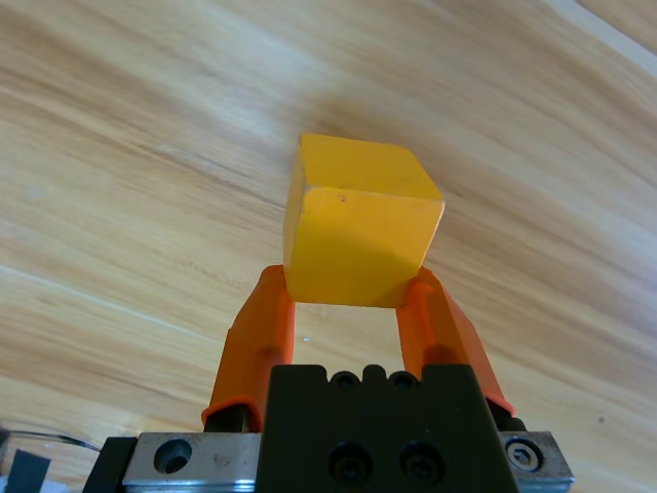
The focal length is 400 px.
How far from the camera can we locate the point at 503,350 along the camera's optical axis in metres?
0.24

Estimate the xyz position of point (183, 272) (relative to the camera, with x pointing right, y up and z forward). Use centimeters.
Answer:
(-7.6, -0.9, 21.0)

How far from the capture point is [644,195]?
18.5 cm

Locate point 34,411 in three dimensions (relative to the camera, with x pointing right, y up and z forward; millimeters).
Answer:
(-202, -107, 273)

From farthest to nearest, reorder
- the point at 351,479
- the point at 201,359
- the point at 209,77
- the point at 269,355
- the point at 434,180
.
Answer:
1. the point at 201,359
2. the point at 434,180
3. the point at 209,77
4. the point at 269,355
5. the point at 351,479

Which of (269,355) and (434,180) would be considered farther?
(434,180)

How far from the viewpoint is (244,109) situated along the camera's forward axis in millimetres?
166

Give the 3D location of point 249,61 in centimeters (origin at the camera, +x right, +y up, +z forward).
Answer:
(-3.1, 7.6, 15.7)

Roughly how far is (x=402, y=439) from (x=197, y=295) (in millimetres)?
171

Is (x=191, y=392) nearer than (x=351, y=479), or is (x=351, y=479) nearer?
(x=351, y=479)

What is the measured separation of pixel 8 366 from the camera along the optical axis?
0.25 m

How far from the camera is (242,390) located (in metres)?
0.09

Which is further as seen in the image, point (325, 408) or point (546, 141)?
point (546, 141)

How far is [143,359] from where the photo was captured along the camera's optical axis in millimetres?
245

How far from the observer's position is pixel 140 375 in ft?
0.83

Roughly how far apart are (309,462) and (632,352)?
25.5 centimetres

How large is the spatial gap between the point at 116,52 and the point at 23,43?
0.04m

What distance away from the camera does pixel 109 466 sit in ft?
0.24

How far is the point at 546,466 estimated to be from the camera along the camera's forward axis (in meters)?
0.07

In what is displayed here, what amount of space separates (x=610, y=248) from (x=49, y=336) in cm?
31.3

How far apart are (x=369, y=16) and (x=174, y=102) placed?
85mm

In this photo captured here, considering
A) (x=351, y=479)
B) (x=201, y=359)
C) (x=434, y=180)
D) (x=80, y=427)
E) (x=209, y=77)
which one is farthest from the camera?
(x=80, y=427)

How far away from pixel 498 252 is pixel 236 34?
15.4cm
